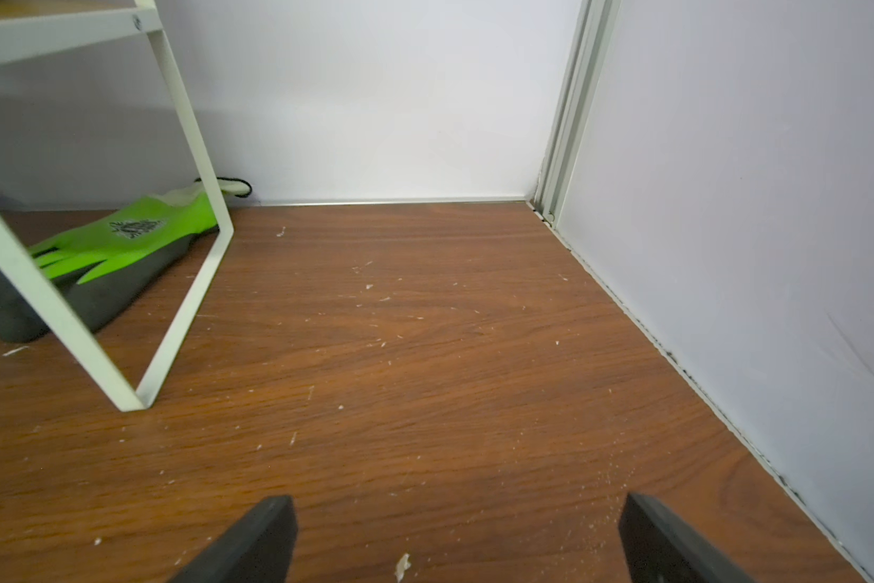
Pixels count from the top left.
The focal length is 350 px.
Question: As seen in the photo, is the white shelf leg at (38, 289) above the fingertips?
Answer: yes

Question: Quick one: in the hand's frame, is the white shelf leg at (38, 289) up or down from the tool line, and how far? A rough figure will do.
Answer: 1 in up

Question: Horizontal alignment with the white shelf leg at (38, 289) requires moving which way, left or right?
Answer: left

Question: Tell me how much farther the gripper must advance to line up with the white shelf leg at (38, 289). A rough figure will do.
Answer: 3 in

